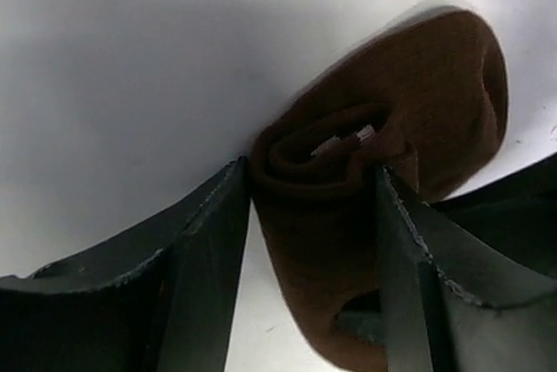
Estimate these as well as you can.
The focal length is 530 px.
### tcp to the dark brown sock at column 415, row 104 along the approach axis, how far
0.027 m

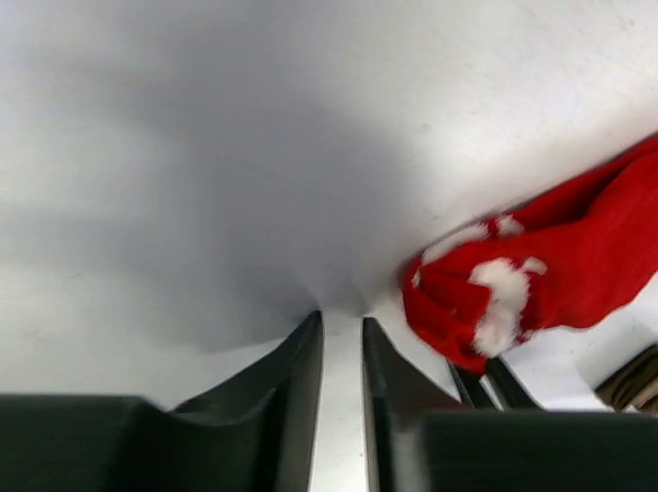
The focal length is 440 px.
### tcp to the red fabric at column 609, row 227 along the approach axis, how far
0.029 m

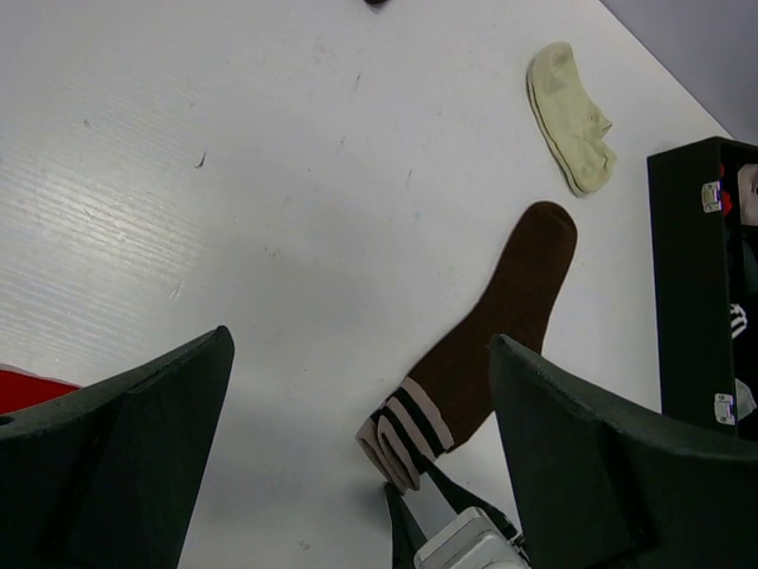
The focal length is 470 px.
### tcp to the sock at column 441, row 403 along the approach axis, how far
0.092 m

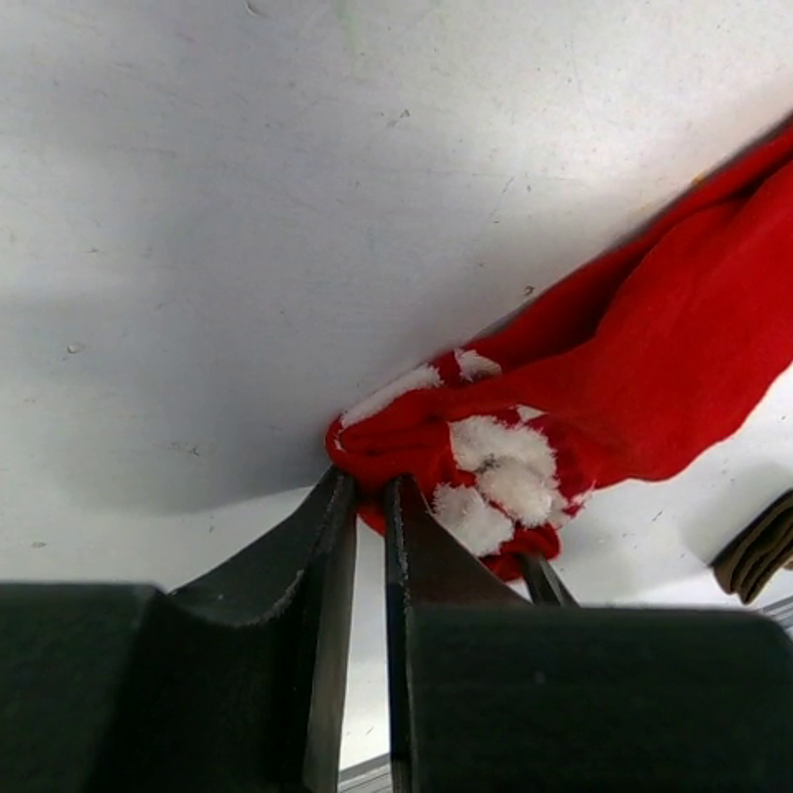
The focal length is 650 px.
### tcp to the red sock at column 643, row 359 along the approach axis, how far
0.023 m

